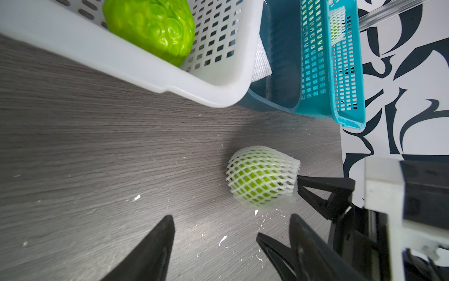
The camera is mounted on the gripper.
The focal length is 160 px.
To line the gripper up with the green custard apple located at 155,24, it should move 5.4 centimeters to the left and 10.4 centimeters up.
Compared with the jaws, the white basket located at 53,25 is off to the left.
To aim directly at the white basket located at 53,25, the end effector must shift, in its own camera frame, up.
In the gripper's forward direction, the gap from the tips to the green custard apple located at 155,24 measures 7.6 centimeters.
